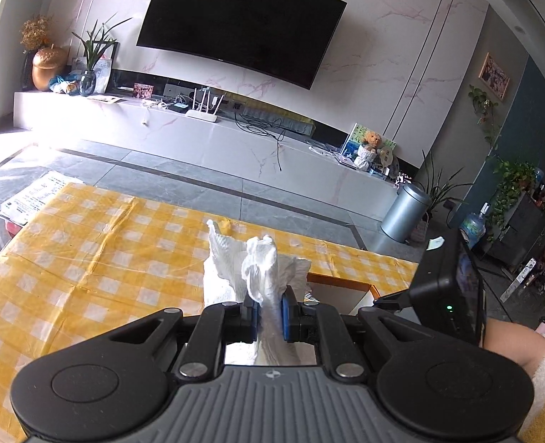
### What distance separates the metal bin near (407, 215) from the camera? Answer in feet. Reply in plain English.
It's 5.6 feet away.

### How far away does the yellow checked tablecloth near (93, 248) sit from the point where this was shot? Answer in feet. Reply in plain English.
It's 1.2 feet away.

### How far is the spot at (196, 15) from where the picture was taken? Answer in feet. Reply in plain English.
That's 4.0 feet.

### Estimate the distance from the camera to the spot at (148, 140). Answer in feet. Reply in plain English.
That's 4.9 feet.

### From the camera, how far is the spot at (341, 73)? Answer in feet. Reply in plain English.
Estimated at 5.2 feet.

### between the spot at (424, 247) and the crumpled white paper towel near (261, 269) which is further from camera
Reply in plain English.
The spot at (424, 247) is the more distant one.

